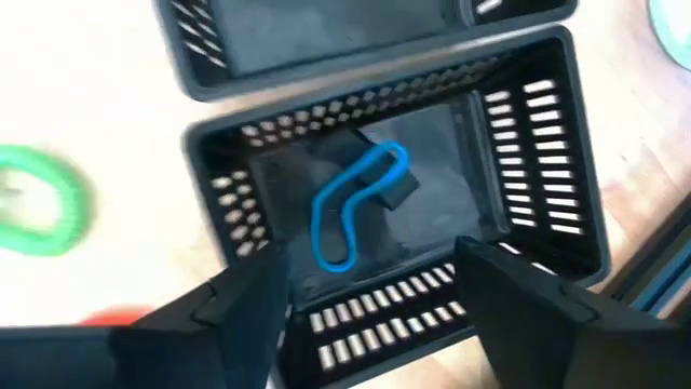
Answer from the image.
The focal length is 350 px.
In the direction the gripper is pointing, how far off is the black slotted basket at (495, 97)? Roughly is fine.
Approximately 9cm.
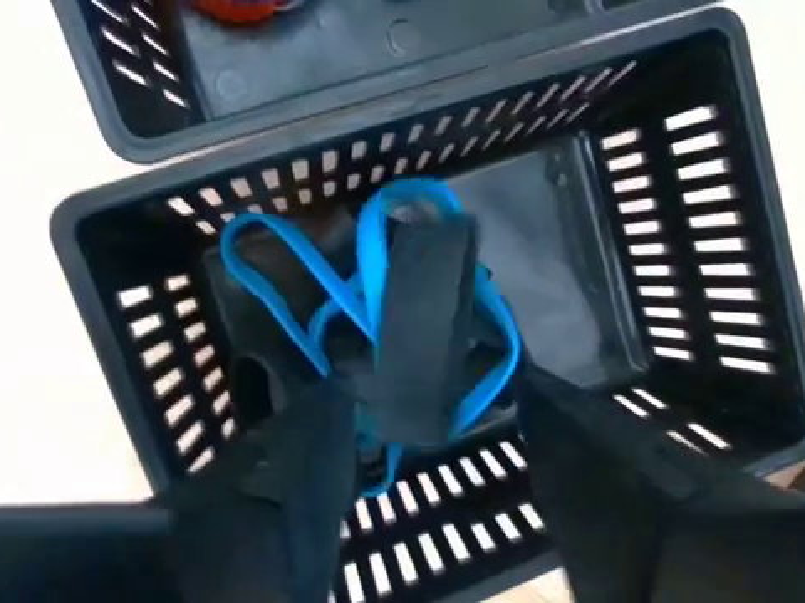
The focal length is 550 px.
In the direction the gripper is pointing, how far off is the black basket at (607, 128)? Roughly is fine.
Approximately 8cm.
